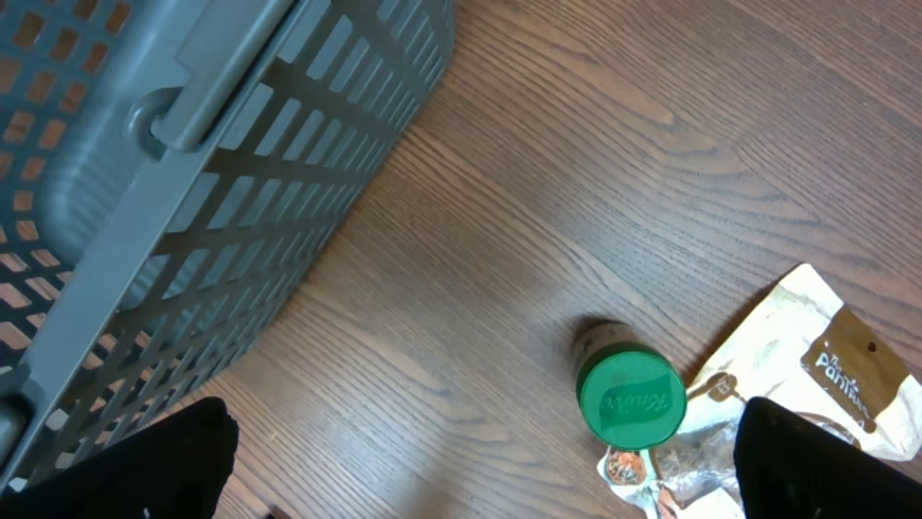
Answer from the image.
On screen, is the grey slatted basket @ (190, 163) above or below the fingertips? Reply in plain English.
The grey slatted basket @ (190, 163) appears above the fingertips in the image.

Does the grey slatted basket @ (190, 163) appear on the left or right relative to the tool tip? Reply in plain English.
Left, judging by the image.

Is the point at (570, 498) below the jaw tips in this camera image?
Yes.

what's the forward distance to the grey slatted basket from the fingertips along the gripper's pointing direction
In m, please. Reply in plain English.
0.07 m along the approach axis.

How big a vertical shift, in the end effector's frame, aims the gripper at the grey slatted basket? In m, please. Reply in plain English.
You need 0.04 m up.

